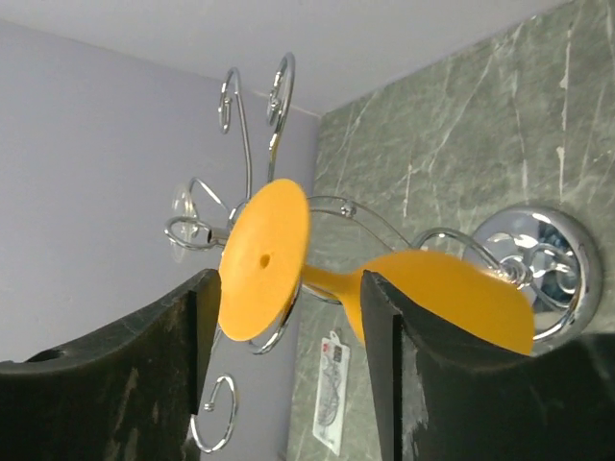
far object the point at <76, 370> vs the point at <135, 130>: The point at <135, 130>
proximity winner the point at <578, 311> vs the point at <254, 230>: The point at <254, 230>
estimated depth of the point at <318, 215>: 32.4 inches
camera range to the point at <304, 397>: 31.0 inches
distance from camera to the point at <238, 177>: 31.5 inches
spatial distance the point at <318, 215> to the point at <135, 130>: 14.3 inches
